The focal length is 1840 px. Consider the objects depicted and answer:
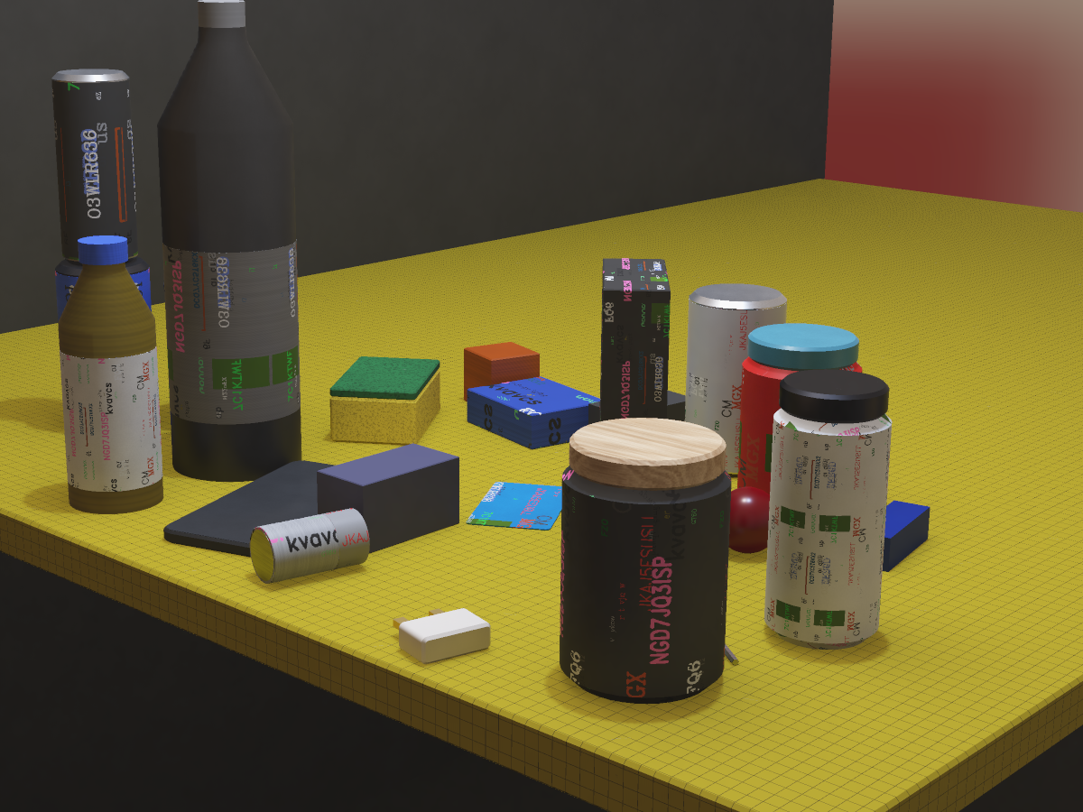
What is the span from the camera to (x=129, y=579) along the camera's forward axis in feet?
3.558

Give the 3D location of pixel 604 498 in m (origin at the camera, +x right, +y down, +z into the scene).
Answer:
(0.030, 0.044, 0.873)

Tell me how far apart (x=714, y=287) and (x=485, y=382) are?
0.722 feet

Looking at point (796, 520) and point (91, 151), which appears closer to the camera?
point (796, 520)

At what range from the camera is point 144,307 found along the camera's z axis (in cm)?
115.4

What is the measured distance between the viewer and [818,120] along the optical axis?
2.525 metres

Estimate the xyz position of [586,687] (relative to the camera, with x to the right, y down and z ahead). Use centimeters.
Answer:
(2.2, 13.9, 90.5)

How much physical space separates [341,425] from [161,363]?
0.927 ft

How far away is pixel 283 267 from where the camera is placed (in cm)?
121.2

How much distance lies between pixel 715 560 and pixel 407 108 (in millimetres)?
1143

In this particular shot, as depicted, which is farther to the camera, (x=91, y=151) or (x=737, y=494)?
(x=91, y=151)

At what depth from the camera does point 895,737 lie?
2.846 ft

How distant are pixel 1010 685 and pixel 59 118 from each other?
0.752 metres

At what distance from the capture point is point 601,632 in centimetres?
89.0

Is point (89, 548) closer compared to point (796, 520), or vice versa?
point (796, 520)

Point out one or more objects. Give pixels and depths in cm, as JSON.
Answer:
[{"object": "can", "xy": [94, 157], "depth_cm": 128.0}, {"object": "box", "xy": [530, 410], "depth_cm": 130.7}]

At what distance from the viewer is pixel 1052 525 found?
45.72 inches

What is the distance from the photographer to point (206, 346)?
1.204 meters
